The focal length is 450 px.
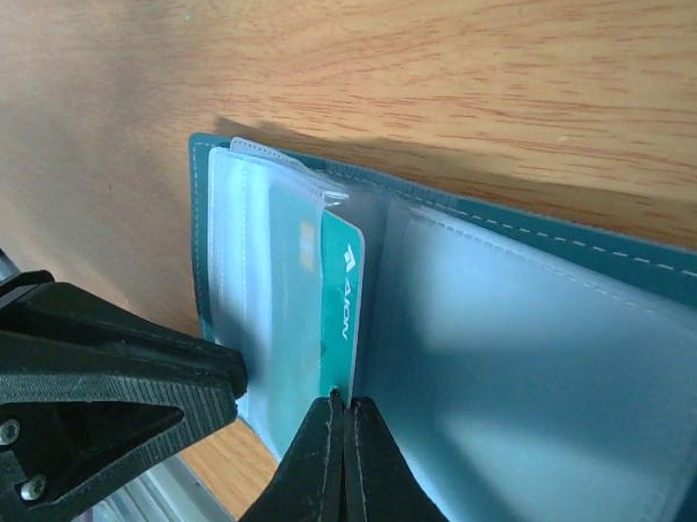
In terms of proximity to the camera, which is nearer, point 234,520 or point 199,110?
point 199,110

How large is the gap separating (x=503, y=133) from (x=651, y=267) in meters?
0.037

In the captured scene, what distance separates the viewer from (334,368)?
4.01 inches

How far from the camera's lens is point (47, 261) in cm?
34.6

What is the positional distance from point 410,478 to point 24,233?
1.444ft

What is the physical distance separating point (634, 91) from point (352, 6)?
6.5cm

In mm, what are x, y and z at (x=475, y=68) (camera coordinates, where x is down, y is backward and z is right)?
(-37, -88, 25)

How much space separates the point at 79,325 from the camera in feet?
0.482

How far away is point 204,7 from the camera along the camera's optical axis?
14.6 centimetres

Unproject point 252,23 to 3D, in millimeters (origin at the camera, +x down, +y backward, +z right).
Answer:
(-69, -131, -28)

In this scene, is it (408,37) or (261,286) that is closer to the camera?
(408,37)

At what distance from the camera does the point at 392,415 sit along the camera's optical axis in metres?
0.105

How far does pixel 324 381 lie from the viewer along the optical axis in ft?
0.347

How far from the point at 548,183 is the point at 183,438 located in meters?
0.124

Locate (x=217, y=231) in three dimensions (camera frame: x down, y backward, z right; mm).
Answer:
(-9, -143, -41)

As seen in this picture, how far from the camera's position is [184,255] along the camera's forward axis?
18.5 cm

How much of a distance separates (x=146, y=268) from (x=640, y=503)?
20.7 centimetres

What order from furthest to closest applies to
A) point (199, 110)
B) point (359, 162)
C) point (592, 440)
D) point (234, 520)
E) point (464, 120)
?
point (234, 520) > point (199, 110) > point (359, 162) > point (464, 120) > point (592, 440)

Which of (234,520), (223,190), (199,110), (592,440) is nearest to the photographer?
(592,440)

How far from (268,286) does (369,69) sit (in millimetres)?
62

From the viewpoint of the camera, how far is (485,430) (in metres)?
0.083

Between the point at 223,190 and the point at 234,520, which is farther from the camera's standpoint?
the point at 234,520

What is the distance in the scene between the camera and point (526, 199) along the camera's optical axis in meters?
0.086
